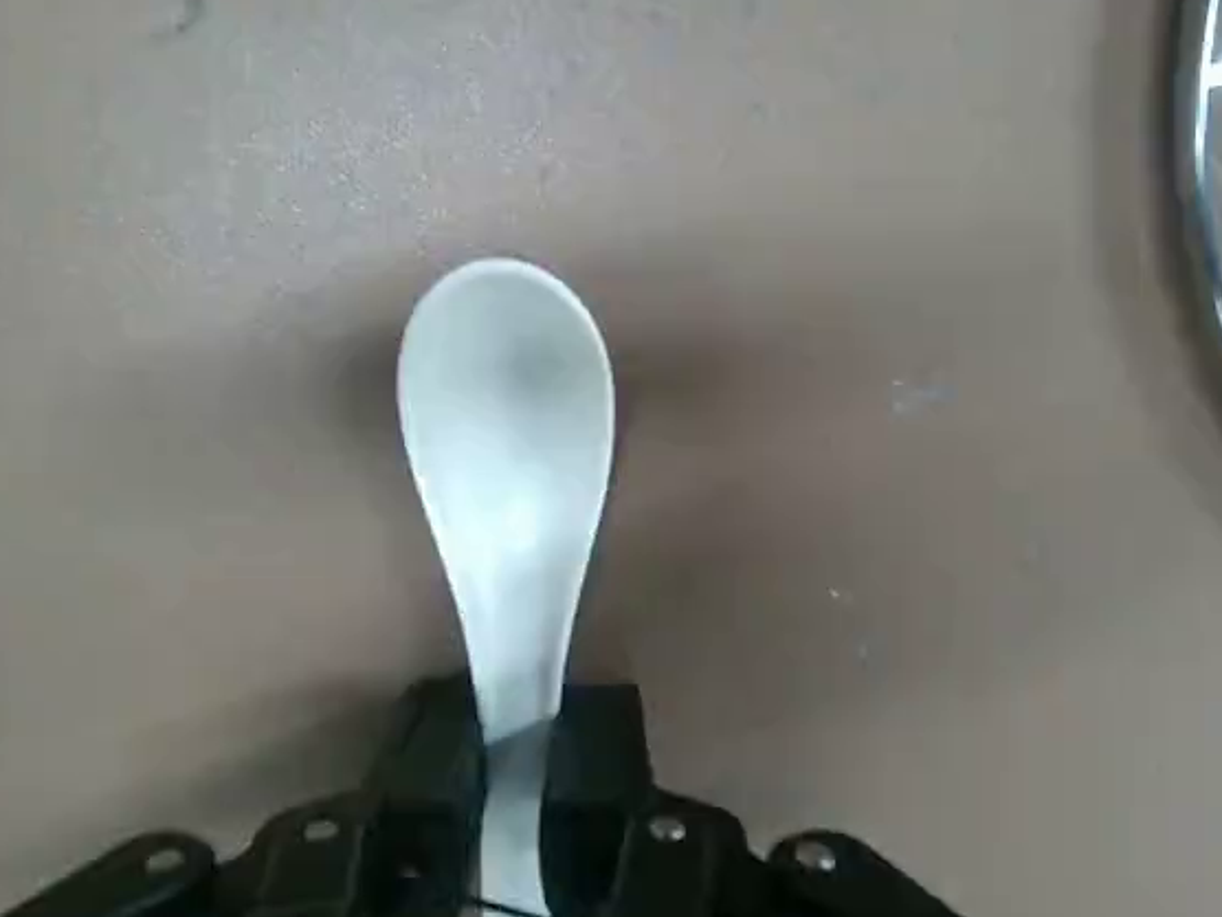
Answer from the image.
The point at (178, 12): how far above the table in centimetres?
0.0 centimeters

